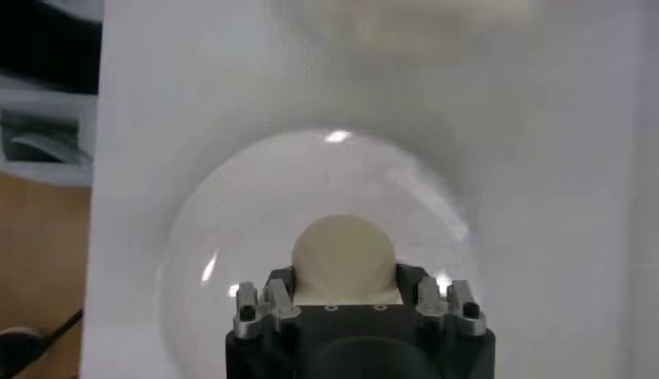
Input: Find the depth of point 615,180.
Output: 379 millimetres.
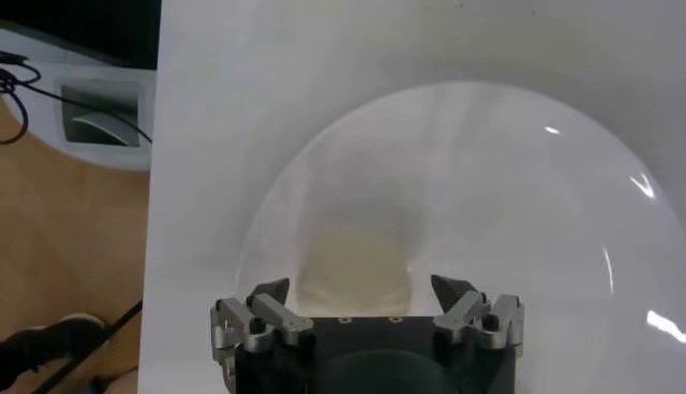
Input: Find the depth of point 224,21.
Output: 256 millimetres.
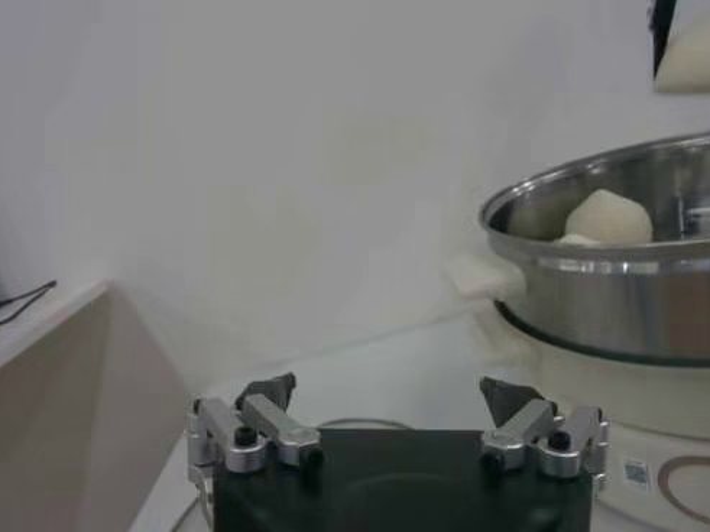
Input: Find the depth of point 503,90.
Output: 610 millimetres.
